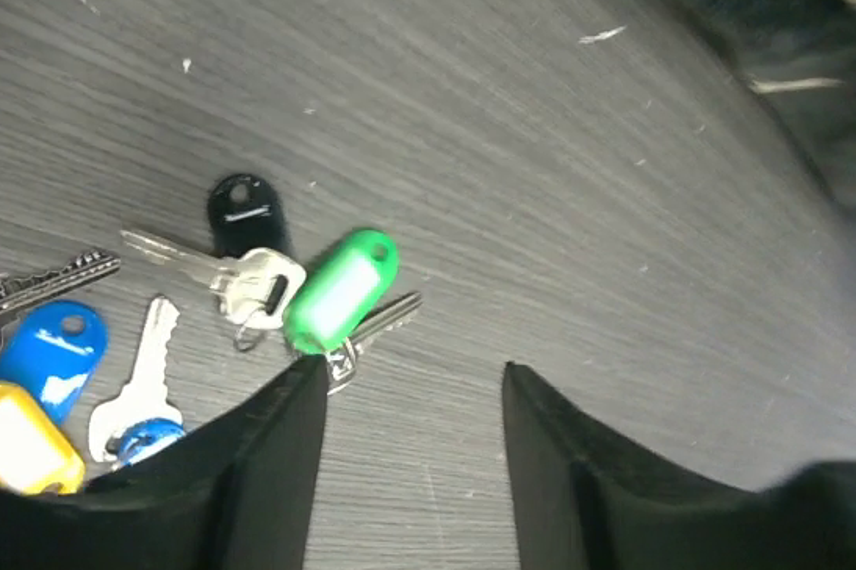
Is the green-tagged key seen at column 346, row 287's width under 1 cm? Format: JSON
=> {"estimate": false}
Is the blue-tagged key seen at column 57, row 346's width under 1.1 cm? Format: JSON
=> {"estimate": false}
Can you estimate how long the green-tagged key seen at column 346, row 287 is? In cm, please. Format: JSON
=> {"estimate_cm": 4.9}
How far is the blue-tagged key seen at column 57, row 346 away from the green-tagged key seen at column 346, row 287? In cm, please. Format: JSON
=> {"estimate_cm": 8.5}
How far back from the lens is the green-tagged key seen at column 346, row 287? In cm, please. Format: JSON
=> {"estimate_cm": 20.2}
